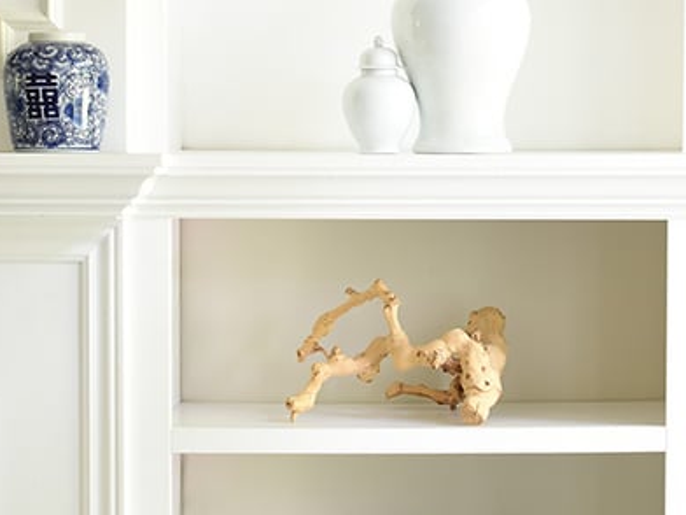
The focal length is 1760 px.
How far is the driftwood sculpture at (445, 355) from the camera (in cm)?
269.1
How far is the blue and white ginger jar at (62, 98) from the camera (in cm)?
249.4
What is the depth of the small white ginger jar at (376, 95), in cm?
259.2
